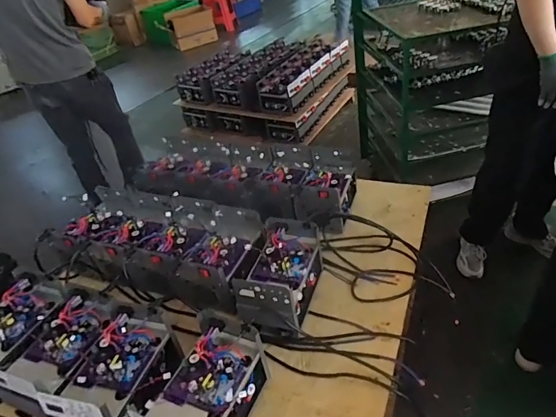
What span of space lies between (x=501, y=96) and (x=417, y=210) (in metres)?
0.547

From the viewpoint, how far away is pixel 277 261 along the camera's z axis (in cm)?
105.5

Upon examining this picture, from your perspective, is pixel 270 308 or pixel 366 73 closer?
pixel 270 308

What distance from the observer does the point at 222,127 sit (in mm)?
2801

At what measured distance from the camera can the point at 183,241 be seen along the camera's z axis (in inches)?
46.80

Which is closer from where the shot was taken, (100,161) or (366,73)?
(366,73)

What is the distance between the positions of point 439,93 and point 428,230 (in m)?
0.630

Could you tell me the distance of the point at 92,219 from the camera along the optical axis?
132.6 centimetres

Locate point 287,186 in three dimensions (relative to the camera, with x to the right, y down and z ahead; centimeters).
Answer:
(3.5, -7.0, 127.9)

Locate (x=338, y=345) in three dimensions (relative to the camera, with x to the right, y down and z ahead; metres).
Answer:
(0.153, 0.337, 1.006)

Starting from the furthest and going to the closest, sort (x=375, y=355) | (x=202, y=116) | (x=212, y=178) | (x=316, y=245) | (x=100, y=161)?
(x=202, y=116), (x=100, y=161), (x=212, y=178), (x=316, y=245), (x=375, y=355)

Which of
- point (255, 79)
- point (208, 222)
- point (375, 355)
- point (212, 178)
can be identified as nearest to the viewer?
point (375, 355)

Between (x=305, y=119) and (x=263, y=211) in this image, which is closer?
(x=263, y=211)

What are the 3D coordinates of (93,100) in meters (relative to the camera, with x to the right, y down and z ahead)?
(-0.897, -0.537, 2.096)

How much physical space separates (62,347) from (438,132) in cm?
161.7

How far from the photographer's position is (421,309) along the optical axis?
1.398 meters

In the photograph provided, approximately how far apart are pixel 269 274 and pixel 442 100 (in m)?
1.149

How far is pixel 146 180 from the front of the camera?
56.37 inches

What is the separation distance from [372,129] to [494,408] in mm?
1395

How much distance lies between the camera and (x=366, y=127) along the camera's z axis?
2190 mm

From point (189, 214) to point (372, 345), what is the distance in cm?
65.2

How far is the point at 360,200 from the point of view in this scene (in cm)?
140.4

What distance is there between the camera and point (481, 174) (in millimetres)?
1619
